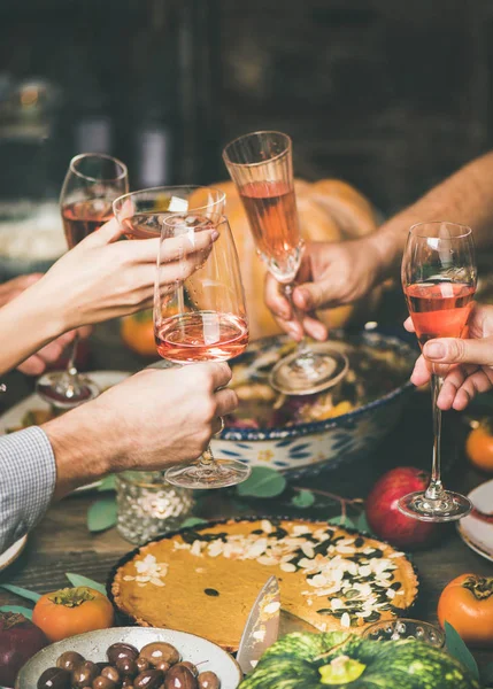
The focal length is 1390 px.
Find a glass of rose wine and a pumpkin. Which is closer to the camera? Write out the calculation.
Glass of rose wine: at (431, 320), depth ≈ 114.4 cm
Pumpkin: at (356, 664), depth ≈ 93.1 cm
Depths: 93.1 < 114.4
Answer: pumpkin
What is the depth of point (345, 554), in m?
1.179
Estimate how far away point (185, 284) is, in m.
1.097
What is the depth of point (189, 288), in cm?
109.9
